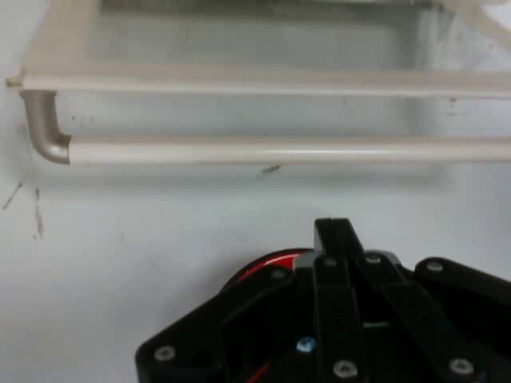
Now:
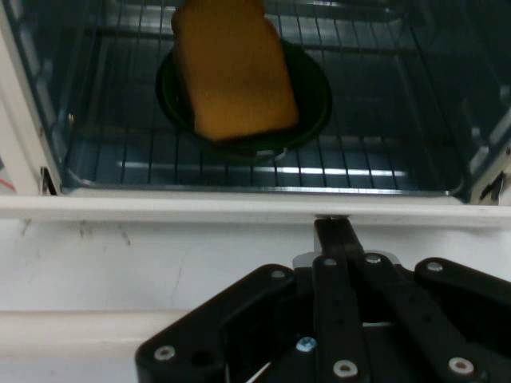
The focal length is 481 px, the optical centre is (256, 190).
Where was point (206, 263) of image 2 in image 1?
[211, 31]
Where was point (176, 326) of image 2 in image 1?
on the gripper
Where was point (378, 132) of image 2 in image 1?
out of view
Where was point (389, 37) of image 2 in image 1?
out of view
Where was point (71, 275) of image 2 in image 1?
[94, 34]
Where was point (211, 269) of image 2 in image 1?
[216, 36]
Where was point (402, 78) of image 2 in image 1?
out of view
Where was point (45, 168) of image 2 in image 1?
out of view
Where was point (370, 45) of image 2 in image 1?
out of view
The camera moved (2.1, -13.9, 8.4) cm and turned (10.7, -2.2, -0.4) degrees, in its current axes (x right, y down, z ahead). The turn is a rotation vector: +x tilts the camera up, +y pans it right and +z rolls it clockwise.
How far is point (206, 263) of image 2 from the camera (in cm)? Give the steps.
In image 1: (211, 31)
Lens distortion: small
Without the rotation = (211, 31) rotated by (-10.7, 2.2, 0.4) degrees = (232, 126)
Parallax in y = 126 - 263 = -137 px
Pixels from centre = 126 - 190 = -64 px
Depth = (focal length * move down - pixels from centre * move ahead) / parallax = (481 * (-13.9) - (-64) * 8.4) / (-137) = (-6685.9 - (-537.6)) / (-137) = -6148.3 / (-137) = 44.9 cm
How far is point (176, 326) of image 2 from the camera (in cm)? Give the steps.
In image 1: it moves with the camera, so can't triangulate
Depth by eye: about 11.7 cm
